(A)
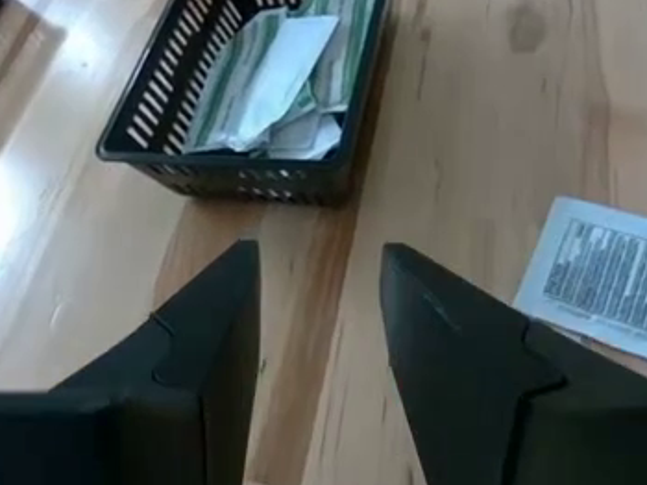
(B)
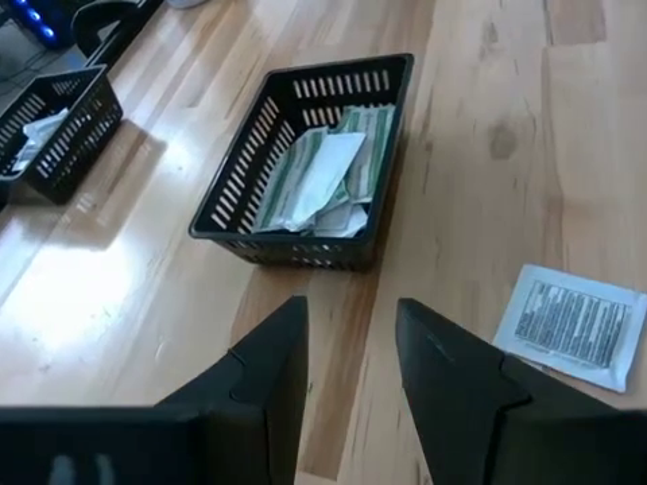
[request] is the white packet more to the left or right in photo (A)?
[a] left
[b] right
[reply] [b]
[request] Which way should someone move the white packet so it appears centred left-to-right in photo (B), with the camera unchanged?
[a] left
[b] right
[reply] [a]
